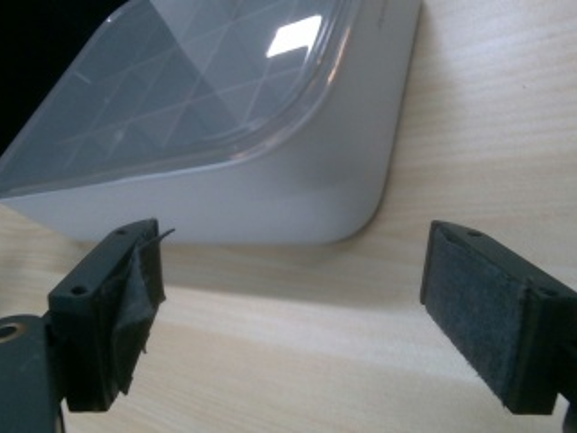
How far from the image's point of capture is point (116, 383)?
0.07 meters

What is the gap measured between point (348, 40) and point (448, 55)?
0.12m

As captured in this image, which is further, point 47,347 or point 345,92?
point 345,92

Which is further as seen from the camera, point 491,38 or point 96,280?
point 491,38

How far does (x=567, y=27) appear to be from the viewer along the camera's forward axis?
0.21 m

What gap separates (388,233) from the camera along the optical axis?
0.20 meters

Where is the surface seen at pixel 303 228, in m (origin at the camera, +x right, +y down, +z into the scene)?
(0.007, 0.006, 0.196)

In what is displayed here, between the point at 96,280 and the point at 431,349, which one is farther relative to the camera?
the point at 431,349

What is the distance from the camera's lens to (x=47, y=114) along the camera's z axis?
1.101ft

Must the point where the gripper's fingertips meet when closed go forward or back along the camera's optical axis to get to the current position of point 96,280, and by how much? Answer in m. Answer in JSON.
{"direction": "back", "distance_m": 0.046}

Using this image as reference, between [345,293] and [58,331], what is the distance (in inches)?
5.84

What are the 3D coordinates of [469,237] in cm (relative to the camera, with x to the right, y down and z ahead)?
(3.9, 0.5, 8.8)

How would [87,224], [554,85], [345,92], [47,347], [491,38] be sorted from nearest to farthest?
[47,347] → [345,92] → [554,85] → [491,38] → [87,224]

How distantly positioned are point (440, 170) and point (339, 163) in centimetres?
6.8

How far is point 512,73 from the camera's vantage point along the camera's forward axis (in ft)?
0.69

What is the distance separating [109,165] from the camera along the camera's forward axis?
20.8 cm

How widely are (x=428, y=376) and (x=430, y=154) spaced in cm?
11.0

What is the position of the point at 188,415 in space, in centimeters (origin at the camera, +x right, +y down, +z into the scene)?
(-5.3, 10.5, 20.2)

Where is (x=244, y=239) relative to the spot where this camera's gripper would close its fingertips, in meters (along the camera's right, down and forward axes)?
(-0.025, 0.007, 0.114)

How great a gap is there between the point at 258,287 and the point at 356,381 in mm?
75

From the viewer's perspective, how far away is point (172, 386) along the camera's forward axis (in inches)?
8.53

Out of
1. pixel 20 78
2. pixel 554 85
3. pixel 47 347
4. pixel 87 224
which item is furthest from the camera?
pixel 20 78

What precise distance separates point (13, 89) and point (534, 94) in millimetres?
1245

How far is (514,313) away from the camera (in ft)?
0.24

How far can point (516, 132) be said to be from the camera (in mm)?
193

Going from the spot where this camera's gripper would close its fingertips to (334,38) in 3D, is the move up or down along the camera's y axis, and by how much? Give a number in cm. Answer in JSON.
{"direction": "up", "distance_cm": 7.3}

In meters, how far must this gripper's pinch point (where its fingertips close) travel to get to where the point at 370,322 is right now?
0.09
